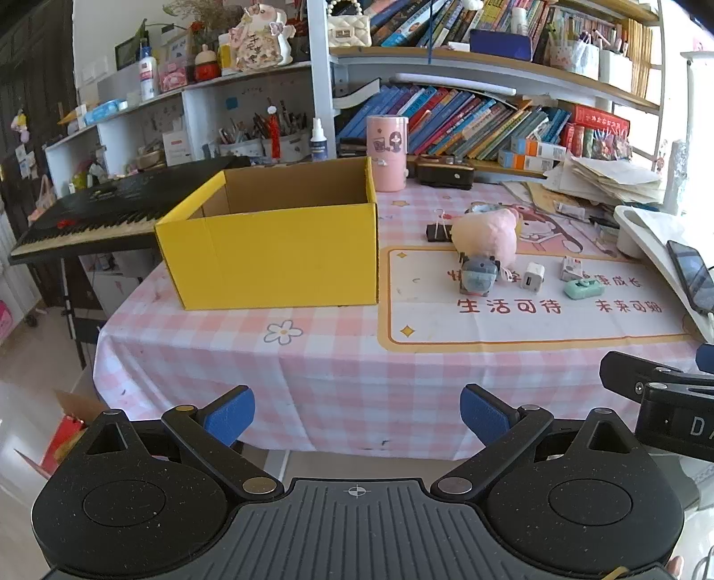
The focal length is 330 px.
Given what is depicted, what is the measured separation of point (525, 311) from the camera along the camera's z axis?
34.7cm

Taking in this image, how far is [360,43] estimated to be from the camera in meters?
0.577

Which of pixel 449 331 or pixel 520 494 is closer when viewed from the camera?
pixel 520 494

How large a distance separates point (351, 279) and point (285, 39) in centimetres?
66.3

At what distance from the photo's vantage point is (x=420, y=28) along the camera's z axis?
587 millimetres

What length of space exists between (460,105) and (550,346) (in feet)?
2.217

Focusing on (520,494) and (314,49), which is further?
(314,49)

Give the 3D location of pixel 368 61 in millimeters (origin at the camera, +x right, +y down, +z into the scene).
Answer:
(24, -631, 686)

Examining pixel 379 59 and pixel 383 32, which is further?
pixel 379 59

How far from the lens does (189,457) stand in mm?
72

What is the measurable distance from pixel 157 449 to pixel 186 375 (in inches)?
12.17

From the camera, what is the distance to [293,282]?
0.344 metres

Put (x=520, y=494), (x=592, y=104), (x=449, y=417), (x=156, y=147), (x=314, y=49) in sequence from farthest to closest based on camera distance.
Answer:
(x=156, y=147) > (x=592, y=104) > (x=314, y=49) > (x=449, y=417) > (x=520, y=494)

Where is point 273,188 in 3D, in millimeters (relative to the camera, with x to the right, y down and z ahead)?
(-132, -184, 478)

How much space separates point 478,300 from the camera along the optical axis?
1.194 feet

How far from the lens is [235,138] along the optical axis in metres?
0.866

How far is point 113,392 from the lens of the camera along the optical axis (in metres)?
0.386

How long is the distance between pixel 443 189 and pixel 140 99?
3.180 ft

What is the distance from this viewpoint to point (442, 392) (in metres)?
0.311

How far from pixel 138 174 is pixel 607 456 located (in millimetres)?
1115

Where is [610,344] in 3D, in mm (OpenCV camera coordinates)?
(282, 42, 294)

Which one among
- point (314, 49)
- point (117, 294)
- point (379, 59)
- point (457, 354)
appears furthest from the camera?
point (117, 294)

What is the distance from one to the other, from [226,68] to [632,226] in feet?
3.151
